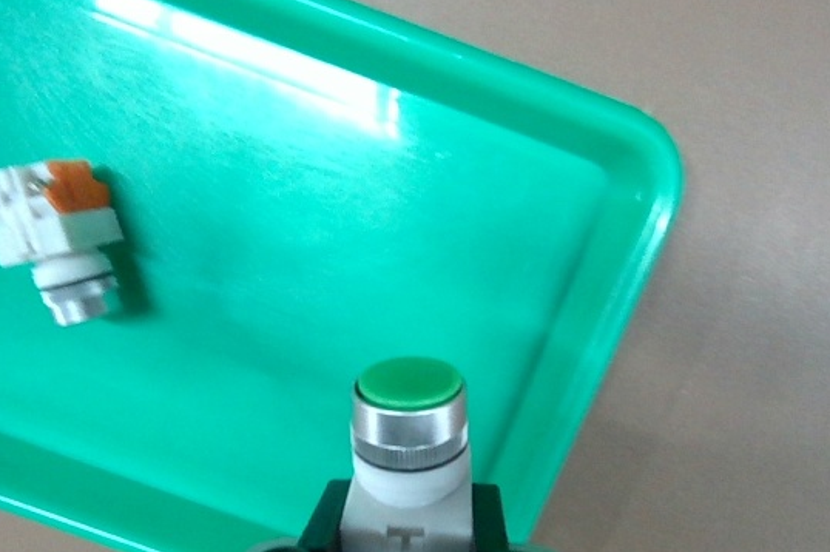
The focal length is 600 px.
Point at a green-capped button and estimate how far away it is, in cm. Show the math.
Pixel: (401, 384)
Edges: (358, 384), (462, 384)
Size in pixels = 462 − 358 = 104 px
Real size ≈ 2.4 cm
Distance = focal length × real size ÷ size in pixels = 600 × 2.4 ÷ 104 = 13.8 cm
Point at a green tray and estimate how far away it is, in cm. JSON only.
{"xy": [349, 188], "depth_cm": 24.8}
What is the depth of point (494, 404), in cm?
26.9
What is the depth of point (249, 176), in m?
0.248
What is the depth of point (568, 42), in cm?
23.1
